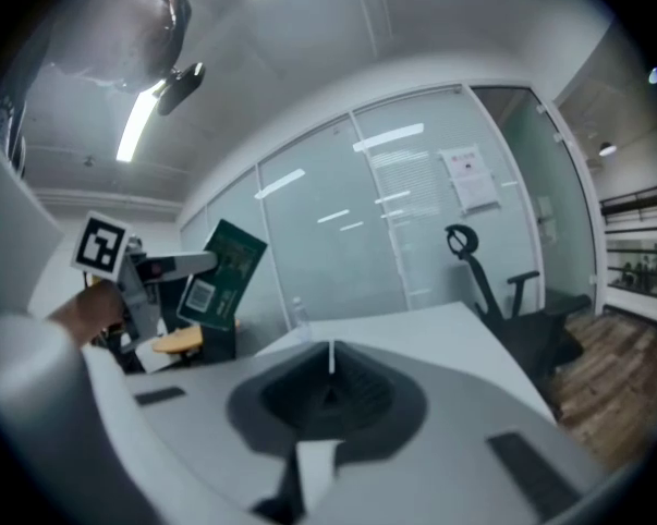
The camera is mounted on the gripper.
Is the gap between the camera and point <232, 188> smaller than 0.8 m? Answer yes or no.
No.

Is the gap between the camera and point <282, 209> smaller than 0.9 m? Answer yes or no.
No.

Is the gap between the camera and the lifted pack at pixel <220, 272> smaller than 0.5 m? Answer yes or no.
Yes.

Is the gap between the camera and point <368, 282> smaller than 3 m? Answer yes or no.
Yes.

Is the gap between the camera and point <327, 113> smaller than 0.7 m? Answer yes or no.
No.

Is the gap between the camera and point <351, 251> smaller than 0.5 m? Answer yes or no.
No.

